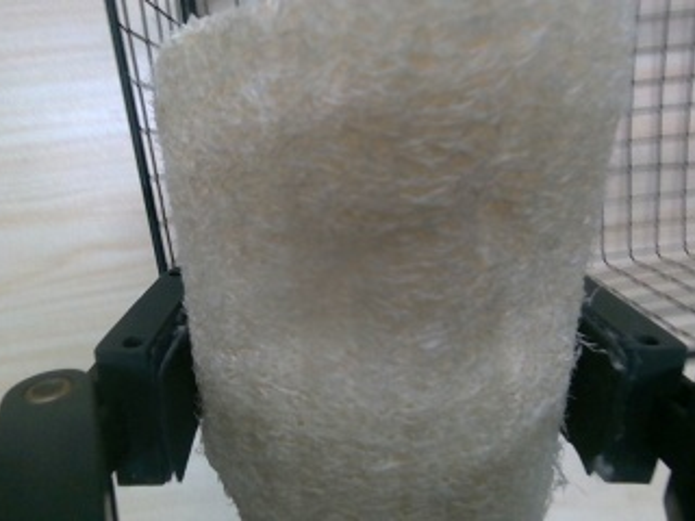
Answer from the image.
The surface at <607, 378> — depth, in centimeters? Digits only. 7.4
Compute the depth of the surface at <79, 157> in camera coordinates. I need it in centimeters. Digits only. 20.1
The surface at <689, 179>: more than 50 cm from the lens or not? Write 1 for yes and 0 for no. 0
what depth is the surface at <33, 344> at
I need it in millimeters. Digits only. 219
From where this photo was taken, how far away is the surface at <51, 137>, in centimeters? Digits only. 19.8
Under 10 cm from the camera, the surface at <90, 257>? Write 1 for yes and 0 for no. 0
